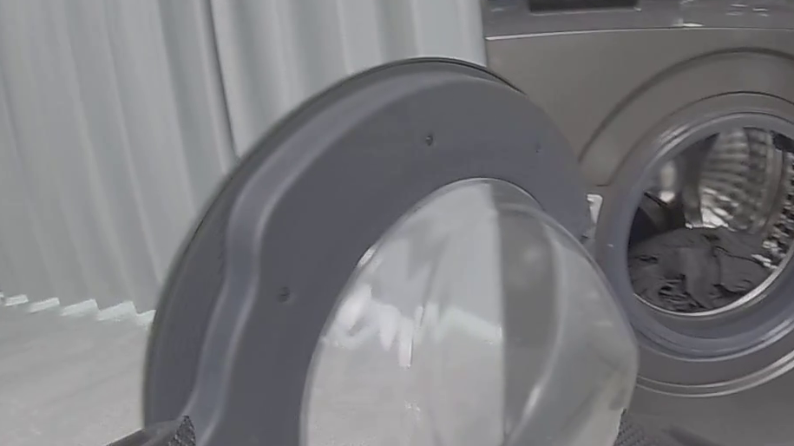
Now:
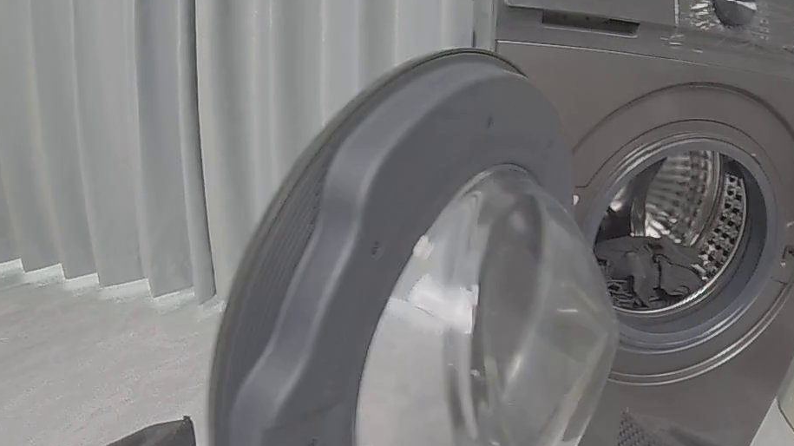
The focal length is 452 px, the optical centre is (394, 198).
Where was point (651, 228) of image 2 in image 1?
[712, 216]
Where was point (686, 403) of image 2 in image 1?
[755, 412]
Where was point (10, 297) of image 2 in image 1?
[87, 334]
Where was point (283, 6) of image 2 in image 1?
[303, 32]
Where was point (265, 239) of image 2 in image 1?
[172, 290]
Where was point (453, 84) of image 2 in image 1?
[370, 104]
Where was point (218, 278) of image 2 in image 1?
hidden
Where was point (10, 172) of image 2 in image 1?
[76, 218]
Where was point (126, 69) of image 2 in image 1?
[167, 112]
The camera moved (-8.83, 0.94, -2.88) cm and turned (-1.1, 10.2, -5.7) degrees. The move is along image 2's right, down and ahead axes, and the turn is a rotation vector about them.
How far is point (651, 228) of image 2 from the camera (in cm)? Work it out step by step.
In image 1: (712, 216)
Lens distortion: too large to triangulate
Depth ≈ 81.1 cm
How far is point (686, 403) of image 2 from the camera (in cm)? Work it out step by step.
In image 1: (755, 412)
Lens distortion: too large to triangulate
Depth ≈ 63.7 cm
